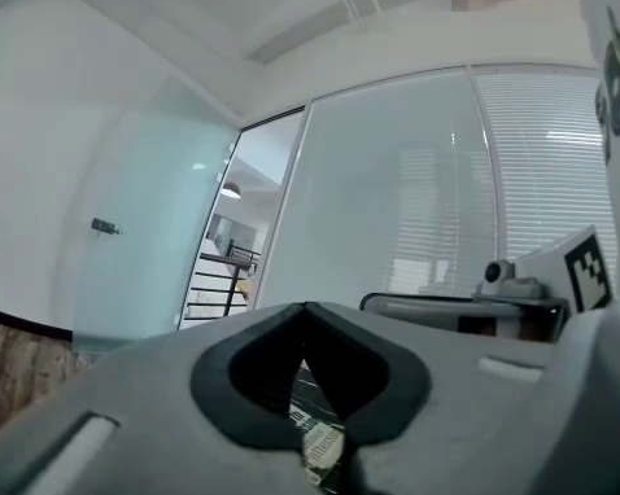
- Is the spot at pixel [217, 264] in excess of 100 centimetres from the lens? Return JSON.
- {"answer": true}
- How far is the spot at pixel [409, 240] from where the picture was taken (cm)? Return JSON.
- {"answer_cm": 75.2}
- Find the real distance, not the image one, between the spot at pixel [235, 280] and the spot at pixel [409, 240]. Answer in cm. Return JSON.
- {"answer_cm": 212.9}
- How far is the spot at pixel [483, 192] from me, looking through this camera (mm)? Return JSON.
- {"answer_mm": 603}
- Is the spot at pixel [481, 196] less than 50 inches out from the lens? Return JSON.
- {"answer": true}
